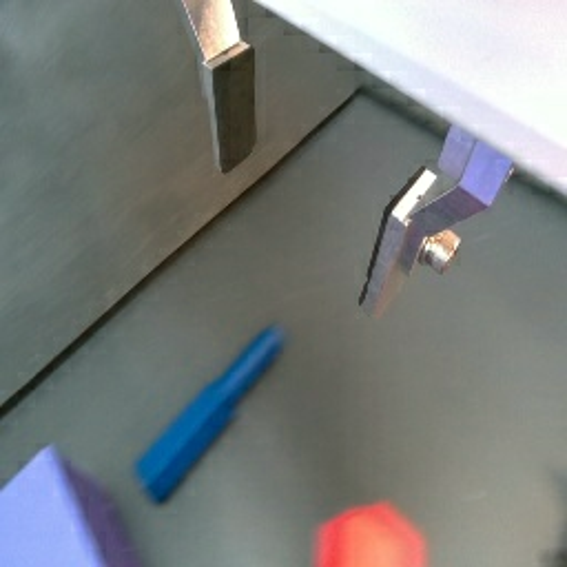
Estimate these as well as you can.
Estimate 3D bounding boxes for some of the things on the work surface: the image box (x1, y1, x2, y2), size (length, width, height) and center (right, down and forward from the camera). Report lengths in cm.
- blue plastic tool: [135, 326, 284, 503], [10.0, 1.9, 2.1], [-3.8, 5.6, 20.7] cm

